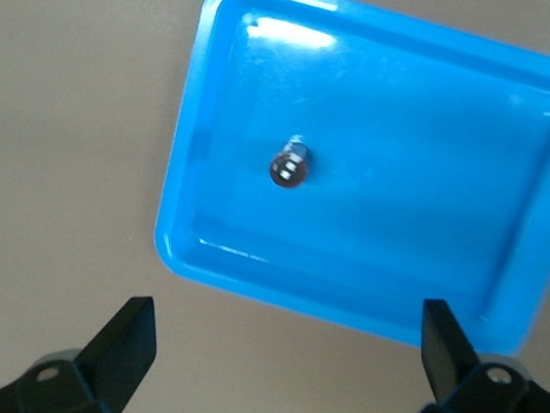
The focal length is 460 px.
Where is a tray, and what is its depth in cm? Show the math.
Position in the image: (548, 254)
Edge pixels: (337, 323), (423, 21)
Span in pixels = sqrt((423 - 337)**2 + (323 - 21)**2) = 314 px
True span ~ 26.1 cm
Distance = focal length * true span / span in pixels = 460 * 26.1 / 314 = 38.2 cm
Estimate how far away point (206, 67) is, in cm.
36.5
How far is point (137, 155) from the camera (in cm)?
41.0
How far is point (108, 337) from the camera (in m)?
0.122
